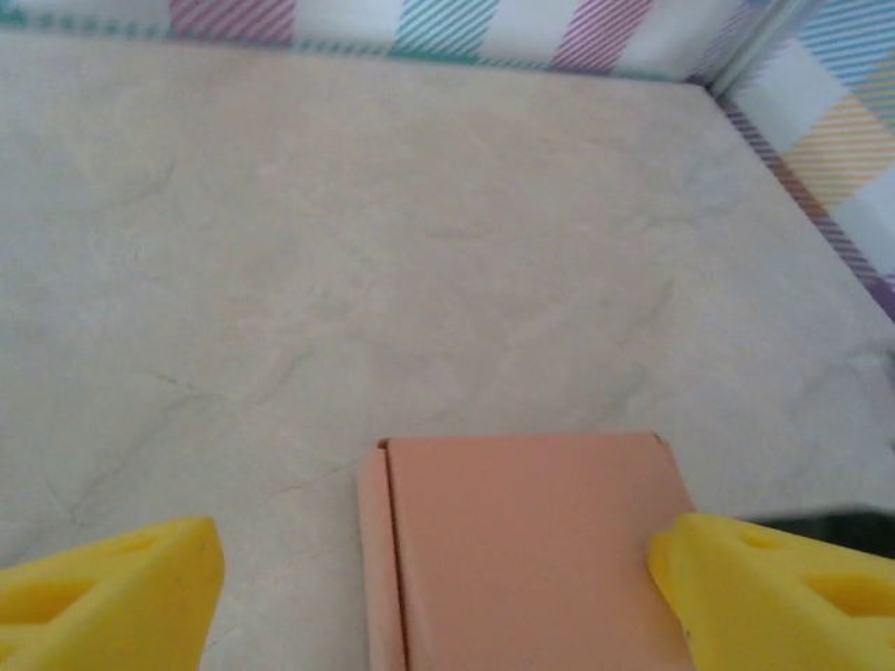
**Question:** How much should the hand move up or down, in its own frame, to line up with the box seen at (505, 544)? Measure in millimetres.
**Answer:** 91 mm down

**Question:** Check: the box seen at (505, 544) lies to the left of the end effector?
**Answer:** No

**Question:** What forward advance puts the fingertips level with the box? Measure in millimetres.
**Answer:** 86 mm

